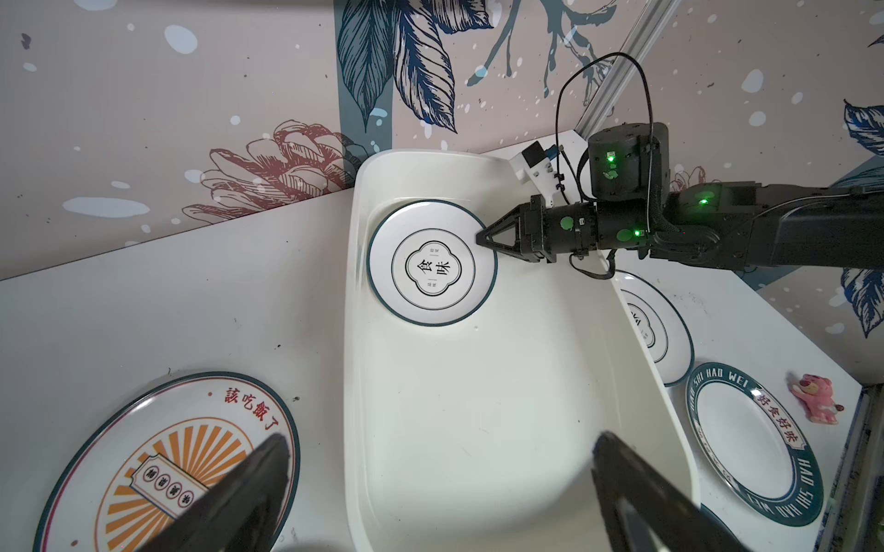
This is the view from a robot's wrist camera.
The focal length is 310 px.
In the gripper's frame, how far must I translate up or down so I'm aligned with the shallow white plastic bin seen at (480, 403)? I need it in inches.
down 8.1in
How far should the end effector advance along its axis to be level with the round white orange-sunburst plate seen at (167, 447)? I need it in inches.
5.0in
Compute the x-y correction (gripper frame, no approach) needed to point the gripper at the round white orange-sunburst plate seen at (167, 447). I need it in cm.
left 24.5cm and down 17.4cm
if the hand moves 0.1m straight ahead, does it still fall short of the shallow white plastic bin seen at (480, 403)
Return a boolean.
true
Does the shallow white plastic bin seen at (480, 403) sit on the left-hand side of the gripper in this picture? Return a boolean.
false
